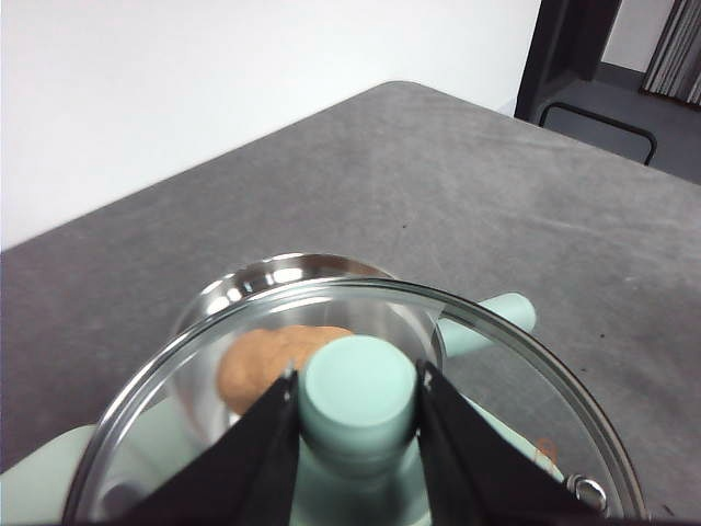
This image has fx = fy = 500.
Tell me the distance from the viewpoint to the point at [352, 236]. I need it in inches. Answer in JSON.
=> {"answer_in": 23.0}
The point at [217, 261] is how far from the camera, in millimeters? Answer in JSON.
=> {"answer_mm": 536}
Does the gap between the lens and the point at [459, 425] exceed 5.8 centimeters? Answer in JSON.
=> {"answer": true}
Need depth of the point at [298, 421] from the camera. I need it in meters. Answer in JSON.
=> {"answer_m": 0.115}
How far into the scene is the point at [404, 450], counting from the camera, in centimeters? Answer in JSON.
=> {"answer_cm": 11.4}
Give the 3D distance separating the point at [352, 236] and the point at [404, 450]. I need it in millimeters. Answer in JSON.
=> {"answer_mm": 476}
